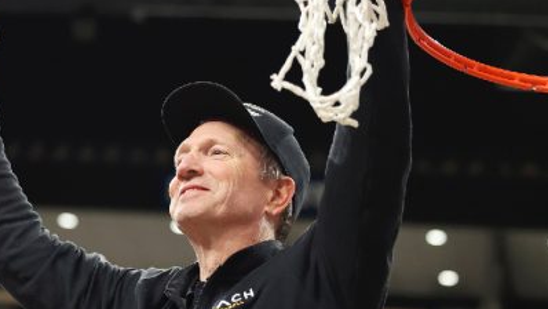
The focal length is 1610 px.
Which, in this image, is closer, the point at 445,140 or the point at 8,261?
the point at 8,261

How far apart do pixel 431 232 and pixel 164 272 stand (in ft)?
51.9

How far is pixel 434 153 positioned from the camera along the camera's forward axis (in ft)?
61.5

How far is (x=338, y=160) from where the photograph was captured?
3.05 m

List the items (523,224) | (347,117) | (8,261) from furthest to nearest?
1. (523,224)
2. (8,261)
3. (347,117)

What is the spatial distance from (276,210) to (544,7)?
52.1 ft

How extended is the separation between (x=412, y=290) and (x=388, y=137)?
18139 millimetres

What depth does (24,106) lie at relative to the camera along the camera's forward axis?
764 inches

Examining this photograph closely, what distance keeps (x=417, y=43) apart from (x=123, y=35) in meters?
15.5

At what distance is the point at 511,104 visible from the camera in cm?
1868

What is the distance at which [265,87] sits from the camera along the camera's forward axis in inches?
743

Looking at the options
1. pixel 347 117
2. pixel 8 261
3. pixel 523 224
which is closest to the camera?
pixel 347 117

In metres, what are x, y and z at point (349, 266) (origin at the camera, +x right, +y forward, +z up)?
(0.14, 3.01, -0.21)

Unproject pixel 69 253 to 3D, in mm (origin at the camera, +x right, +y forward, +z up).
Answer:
(-445, 3494, -214)

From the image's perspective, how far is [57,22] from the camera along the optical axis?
19892mm

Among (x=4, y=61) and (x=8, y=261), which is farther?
(x=4, y=61)

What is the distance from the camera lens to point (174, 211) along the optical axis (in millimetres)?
3333

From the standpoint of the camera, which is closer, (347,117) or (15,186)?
(347,117)

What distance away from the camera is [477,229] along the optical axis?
18804mm

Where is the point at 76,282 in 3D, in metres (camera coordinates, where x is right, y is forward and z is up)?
(-0.42, 3.46, -0.27)

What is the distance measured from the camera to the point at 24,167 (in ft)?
63.2

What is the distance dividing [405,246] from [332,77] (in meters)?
5.50

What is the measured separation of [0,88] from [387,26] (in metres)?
16.9
